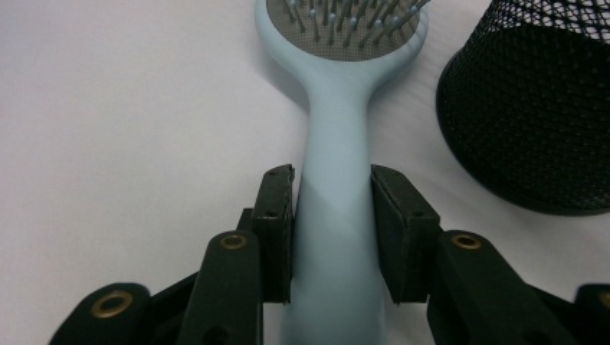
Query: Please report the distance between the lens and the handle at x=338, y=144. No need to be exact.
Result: 88mm.
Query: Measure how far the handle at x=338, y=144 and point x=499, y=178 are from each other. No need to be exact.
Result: 65mm.
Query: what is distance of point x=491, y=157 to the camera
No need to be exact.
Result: 109mm.
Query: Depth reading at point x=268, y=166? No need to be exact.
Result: 120mm.
